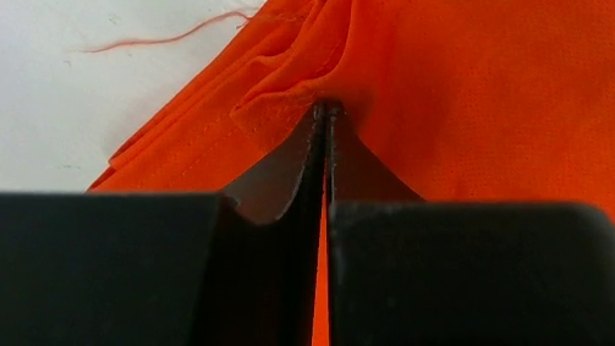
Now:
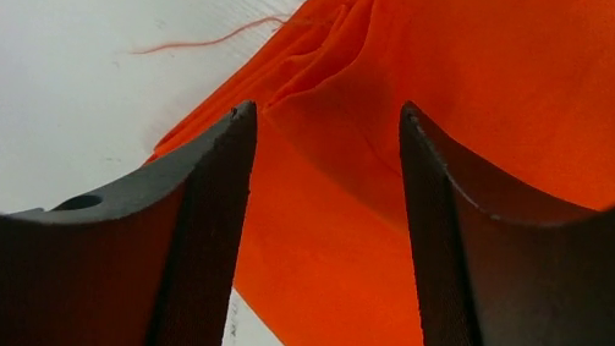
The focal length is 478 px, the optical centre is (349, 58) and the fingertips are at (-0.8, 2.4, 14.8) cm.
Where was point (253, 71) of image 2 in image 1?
[216, 74]
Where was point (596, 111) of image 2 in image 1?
out of view
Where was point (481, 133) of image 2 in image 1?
[477, 147]
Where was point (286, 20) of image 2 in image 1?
[252, 15]
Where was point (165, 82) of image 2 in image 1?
[123, 83]
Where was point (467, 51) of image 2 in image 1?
[463, 52]
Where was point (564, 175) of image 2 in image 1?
[575, 196]
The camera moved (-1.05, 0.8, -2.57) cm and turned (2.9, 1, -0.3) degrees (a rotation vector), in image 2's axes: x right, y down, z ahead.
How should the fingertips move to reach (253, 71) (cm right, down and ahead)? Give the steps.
In image 1: (216, 74)
Lens distortion: small
Without the rotation = (216, 74) rotated by (-2.9, -1, 0.3) degrees = (206, 98)
Shift in x = 206 − 253 = -47 px
Pixels from centre = 206 − 349 = -143 px
Depth = (focal length × move right − pixels from centre × move ahead) / shift = (478 × (-1.05) − (-143) × (-2.57)) / (-47) = (-501.9 − 367.51) / (-47) = -869.41 / (-47) = 18.5 cm
Right of the camera = (x − centre x) × depth / focal length = (253 − 349) × 18.5 / 478 = -3.7 cm
Down from the camera = (y − centre y) × depth / focal length = (71 − 58) × 18.5 / 478 = 0.5 cm
From the fingertips = (right, down, depth) − fingertips = (-3.7, 0.5, 18.5) − (-0.8, 2.4, 14.8) = (-2.9, -1.9, 3.7) cm
If I closed now, would that point be between the fingertips? no
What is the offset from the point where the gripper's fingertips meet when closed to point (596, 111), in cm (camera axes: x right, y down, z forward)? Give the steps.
In image 1: out of view, so can't triangulate
Depth ≈ 16.7 cm
Right of the camera = (x − centre x) × depth / focal length = (596 − 349) × 16.7 / 478 = 8.6 cm
Down from the camera = (y − centre y) × depth / focal length = (111 − 58) × 16.7 / 478 = 1.9 cm
From the fingertips = (right, down, depth) − fingertips = (8.6, 1.9, 16.7) − (-0.8, 2.4, 14.8) = (9.4, -0.5, 1.9) cm
If I closed now, would that point be between the fingertips? no
